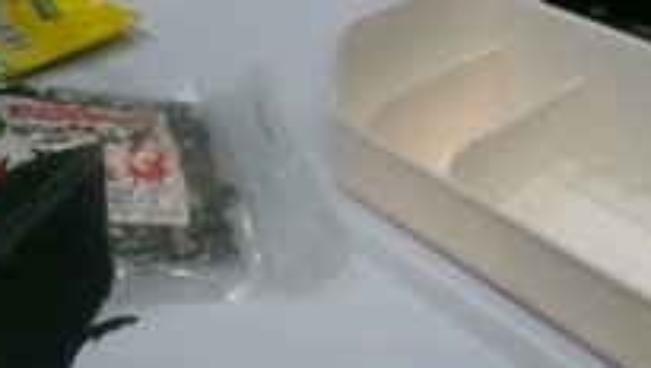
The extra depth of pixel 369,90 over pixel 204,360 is 3.9 inches.
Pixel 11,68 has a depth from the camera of 17.6 inches.
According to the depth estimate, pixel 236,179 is 15.5 inches from the camera.
